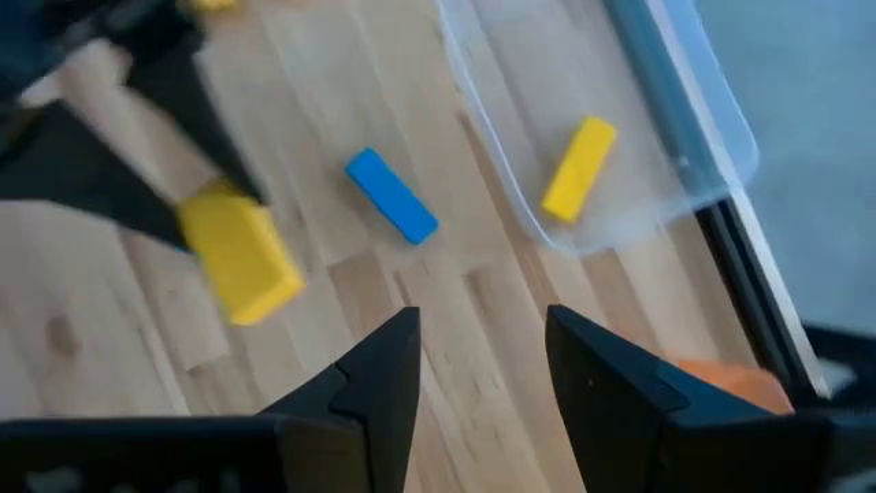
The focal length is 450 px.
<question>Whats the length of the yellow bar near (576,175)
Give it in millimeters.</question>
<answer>Estimated 77 mm.</answer>
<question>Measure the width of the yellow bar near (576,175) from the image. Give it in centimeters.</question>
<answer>Looks like 2.7 cm.</answer>
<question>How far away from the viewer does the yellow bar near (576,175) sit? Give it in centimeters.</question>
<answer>Close to 31.8 cm.</answer>
